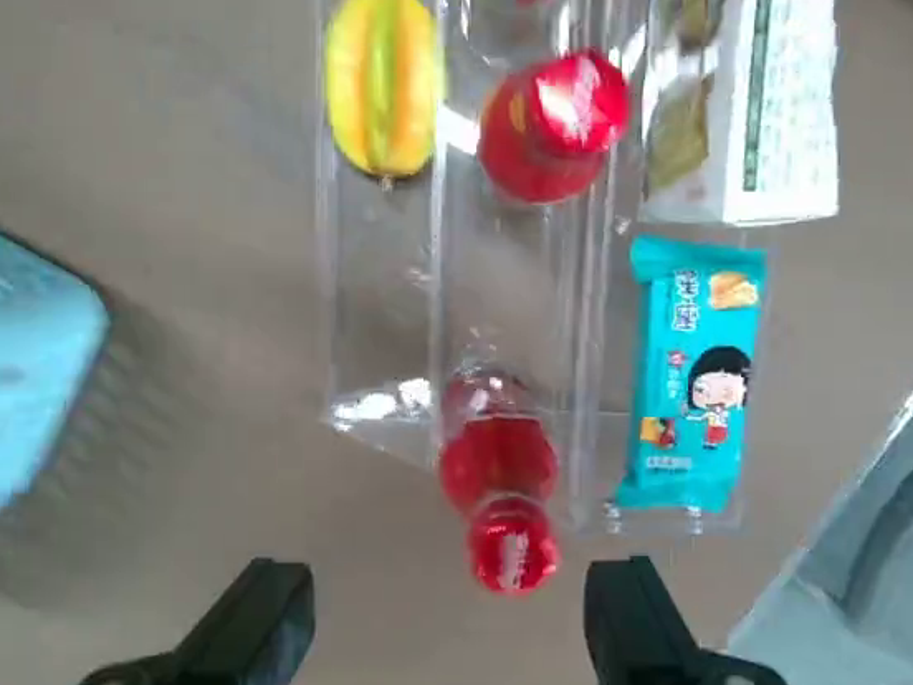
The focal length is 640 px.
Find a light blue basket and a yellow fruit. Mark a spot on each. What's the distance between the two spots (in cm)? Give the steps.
Light blue basket: at (32, 321), depth: about 33.6 cm
Yellow fruit: at (384, 78), depth: about 34.6 cm
Difference across the image: about 22.8 cm
Depth difference = 34.6 - 33.6 = 1.0 cm
Straight-line distance = sqrt(difference across the image^2 + depth difference^2) = sqrt(22.8^2 + 1.0^2) = 22.8 cm
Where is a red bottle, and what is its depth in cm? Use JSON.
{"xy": [553, 119], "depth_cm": 17.7}
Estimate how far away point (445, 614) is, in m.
0.50
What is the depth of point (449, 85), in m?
0.41
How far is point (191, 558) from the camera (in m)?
0.48
